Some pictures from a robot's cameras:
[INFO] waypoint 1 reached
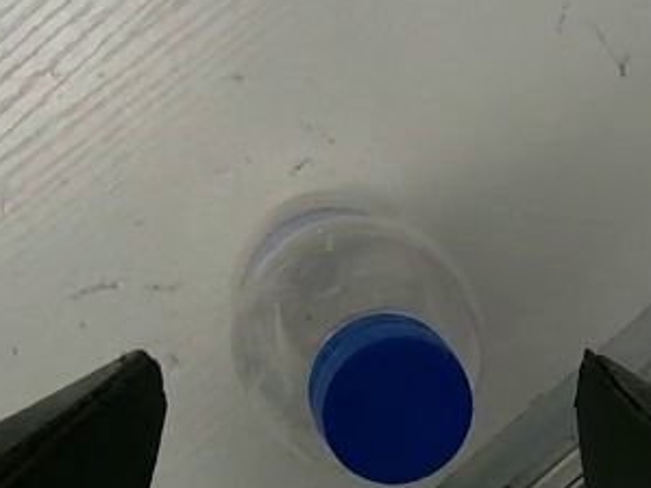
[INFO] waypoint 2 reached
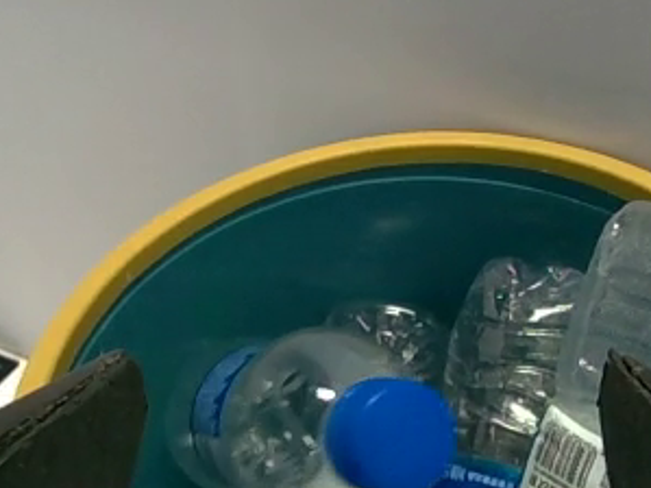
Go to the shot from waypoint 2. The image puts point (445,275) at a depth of 0.36 m.
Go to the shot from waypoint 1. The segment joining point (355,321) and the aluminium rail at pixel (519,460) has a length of 0.20 m.
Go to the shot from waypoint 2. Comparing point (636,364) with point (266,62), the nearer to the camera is point (636,364).
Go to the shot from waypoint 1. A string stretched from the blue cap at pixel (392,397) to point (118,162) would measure 0.17 m.
